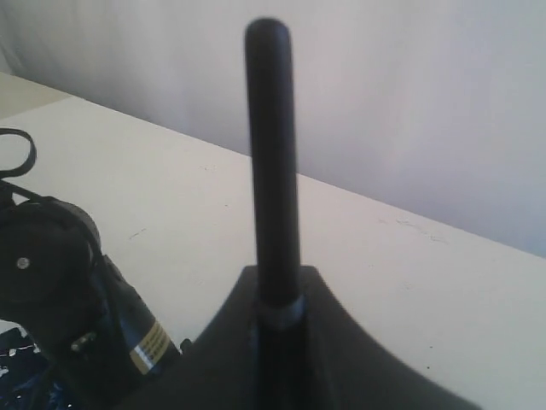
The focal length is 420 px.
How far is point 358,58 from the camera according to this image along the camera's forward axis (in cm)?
62.3

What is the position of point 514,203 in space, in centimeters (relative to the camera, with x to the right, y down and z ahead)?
(32.0, 2.2, 56.1)

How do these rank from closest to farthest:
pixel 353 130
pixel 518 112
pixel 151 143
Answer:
pixel 518 112
pixel 353 130
pixel 151 143

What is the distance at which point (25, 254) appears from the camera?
20.9 centimetres

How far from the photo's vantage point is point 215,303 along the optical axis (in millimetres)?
469

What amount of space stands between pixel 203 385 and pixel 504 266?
50.0 cm

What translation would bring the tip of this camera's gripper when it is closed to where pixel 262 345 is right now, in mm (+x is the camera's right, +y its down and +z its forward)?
(-4, 1, -28)

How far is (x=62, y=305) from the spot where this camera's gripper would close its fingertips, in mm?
144

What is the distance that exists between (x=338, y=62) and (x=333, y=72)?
0.018 metres

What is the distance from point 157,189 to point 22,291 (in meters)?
0.508

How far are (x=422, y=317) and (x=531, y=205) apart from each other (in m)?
0.242

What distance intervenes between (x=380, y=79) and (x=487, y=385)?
41.4 cm

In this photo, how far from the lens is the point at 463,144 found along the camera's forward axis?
57.1 centimetres

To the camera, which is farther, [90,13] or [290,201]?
[90,13]

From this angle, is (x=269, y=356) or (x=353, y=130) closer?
(x=269, y=356)

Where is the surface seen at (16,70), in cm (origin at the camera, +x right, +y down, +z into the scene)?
(-107.1, -48.8, 178.0)

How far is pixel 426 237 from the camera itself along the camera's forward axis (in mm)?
535

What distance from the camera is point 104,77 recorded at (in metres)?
1.232

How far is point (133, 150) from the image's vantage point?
0.856 m

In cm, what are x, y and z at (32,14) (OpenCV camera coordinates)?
(-79.1, -57.1, 140.4)

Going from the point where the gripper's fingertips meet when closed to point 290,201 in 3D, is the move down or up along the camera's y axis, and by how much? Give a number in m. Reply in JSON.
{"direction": "up", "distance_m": 0.031}

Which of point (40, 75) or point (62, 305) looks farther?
point (40, 75)

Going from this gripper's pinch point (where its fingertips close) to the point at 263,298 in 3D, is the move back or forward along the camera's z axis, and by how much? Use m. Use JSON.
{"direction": "back", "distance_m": 0.029}

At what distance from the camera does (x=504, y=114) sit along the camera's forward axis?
520 millimetres

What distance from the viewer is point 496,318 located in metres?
0.419

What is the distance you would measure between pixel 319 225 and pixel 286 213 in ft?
1.641

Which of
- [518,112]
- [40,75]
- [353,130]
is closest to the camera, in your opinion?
[518,112]
